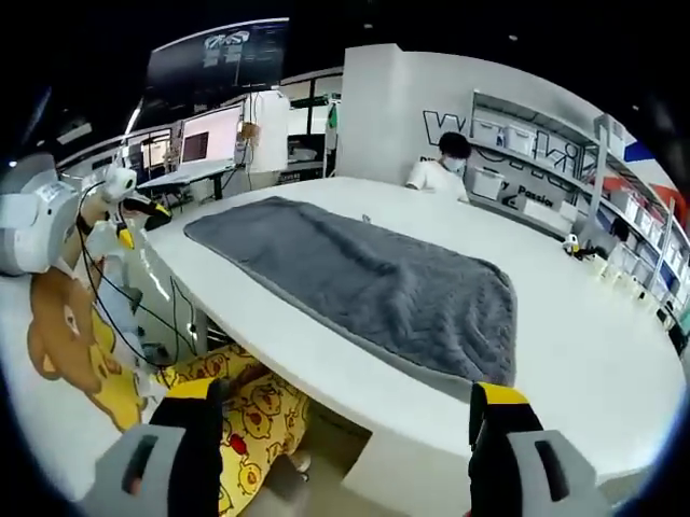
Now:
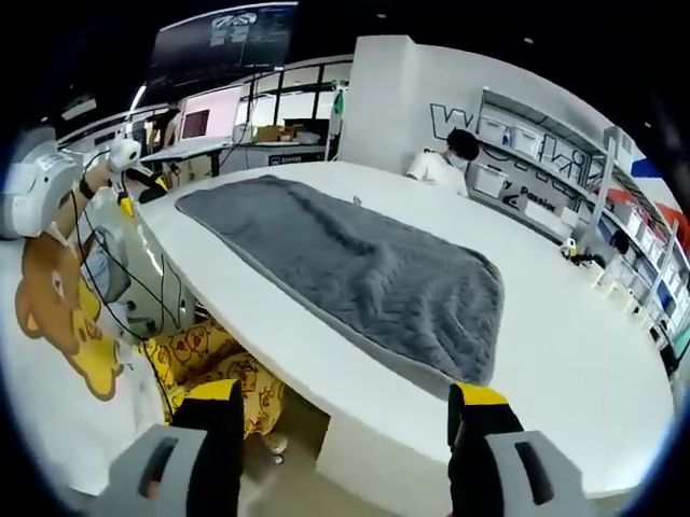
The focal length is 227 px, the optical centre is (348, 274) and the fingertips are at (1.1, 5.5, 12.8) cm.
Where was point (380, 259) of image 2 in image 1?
[401, 278]
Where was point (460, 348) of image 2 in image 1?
[484, 357]
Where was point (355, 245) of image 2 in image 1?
[375, 266]
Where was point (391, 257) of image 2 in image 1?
[411, 276]
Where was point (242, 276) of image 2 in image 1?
[269, 306]
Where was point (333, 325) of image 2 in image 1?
[368, 349]
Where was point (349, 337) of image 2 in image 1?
[385, 359]
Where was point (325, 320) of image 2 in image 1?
[359, 344]
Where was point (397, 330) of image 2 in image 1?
[427, 346]
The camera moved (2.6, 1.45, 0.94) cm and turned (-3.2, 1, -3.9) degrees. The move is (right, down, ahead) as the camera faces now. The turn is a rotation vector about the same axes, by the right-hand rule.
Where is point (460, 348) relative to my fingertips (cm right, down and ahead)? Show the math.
Same point in image 1: (484, 357)
Lens distortion: too large to triangulate
Depth ~ 19.8 cm
Right of the camera ~ 11.2 cm
Down from the camera ~ 7.4 cm
From the fingertips = (right, down, depth) - fingertips = (11.2, 7.4, 19.8) - (1.1, 5.5, 12.8) = (10.1, 1.9, 7.0) cm
Is that point where the fingertips would close? no
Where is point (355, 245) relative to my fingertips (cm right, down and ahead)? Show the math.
Same point in image 1: (375, 266)
Lens distortion: small
With the camera's turn undone = (375, 266) rotated by (3.2, -1, 3.9) degrees = (372, 255)
Shift in x = 372 - 355 = 17 px
Pixels from centre = 372 - 348 = 24 px
Depth = (focal length * move right - pixels from centre * move ahead) / shift = (227 * 2.6 - 24 * 0.94) / 17 = (590.2 - 22.56) / 17 = 567.64 / 17 = 33.4 cm
Right of the camera = (x - centre x) * depth / focal length = (355 - 348) * 33.4 / 227 = 1.0 cm
Down from the camera = (y - centre y) * depth / focal length = (245 - 274) * 33.4 / 227 = -4.3 cm
From the fingertips = (right, down, depth) - fingertips = (1.0, -4.3, 33.4) - (1.1, 5.5, 12.8) = (-0.1, -9.8, 20.6) cm
Is that point where the fingertips would close? no
